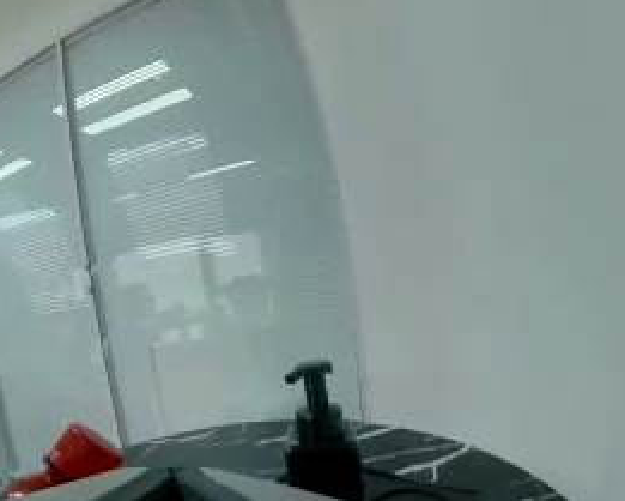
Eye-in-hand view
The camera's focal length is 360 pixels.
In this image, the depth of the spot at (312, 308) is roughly 1.32 meters.
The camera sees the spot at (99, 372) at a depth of 1.36 meters.
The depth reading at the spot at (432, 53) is 1.27 meters.
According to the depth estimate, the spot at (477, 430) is 1.23 meters from the camera.
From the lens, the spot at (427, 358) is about 1.25 meters away.
